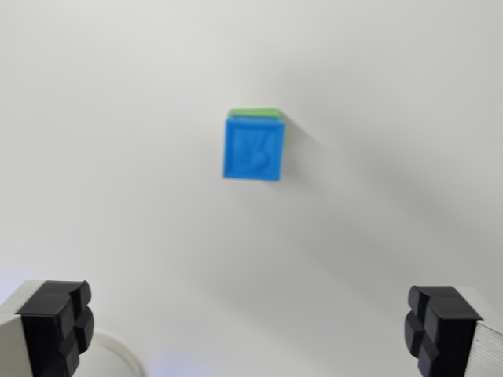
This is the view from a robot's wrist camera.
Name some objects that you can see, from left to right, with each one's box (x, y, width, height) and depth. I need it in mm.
- blue toy block: [224, 115, 61, 66]; 360 mm
- green toy block: [229, 108, 52, 10]; 425 mm

